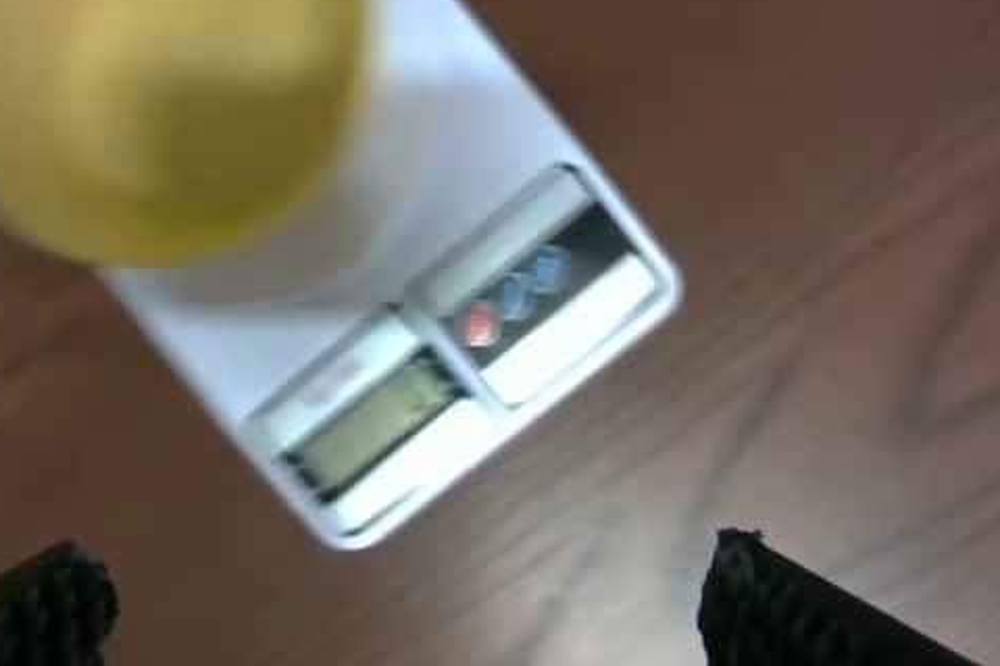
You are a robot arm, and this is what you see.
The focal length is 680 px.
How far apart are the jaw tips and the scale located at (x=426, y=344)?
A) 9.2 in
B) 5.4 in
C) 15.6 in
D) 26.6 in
B

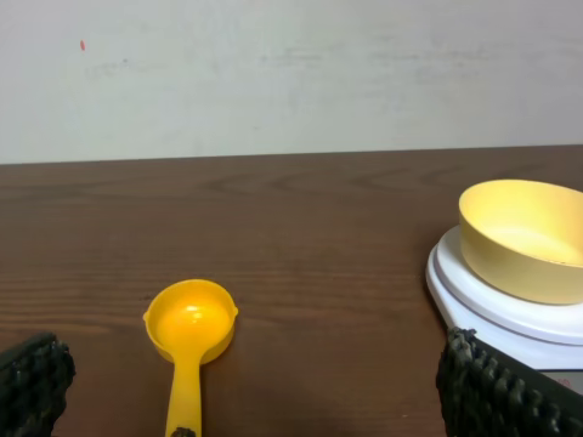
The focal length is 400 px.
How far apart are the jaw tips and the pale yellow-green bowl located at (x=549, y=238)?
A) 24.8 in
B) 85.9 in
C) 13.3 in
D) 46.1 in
C

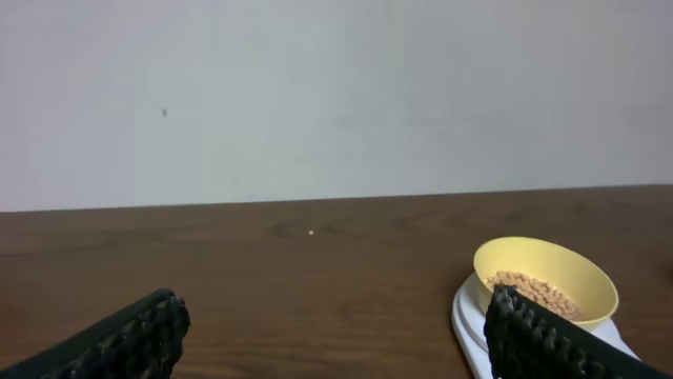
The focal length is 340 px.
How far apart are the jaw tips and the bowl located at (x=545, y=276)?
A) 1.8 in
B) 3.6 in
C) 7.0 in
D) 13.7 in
D

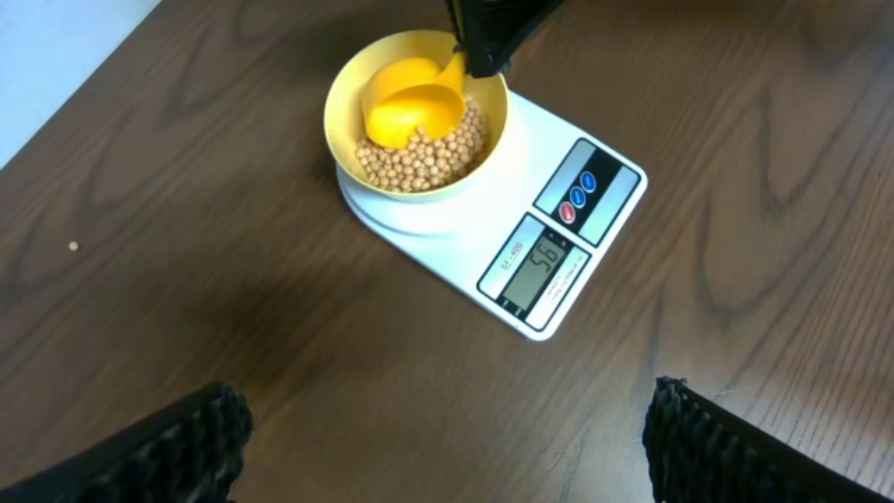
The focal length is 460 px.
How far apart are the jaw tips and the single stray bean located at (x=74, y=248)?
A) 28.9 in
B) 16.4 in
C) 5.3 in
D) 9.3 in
B

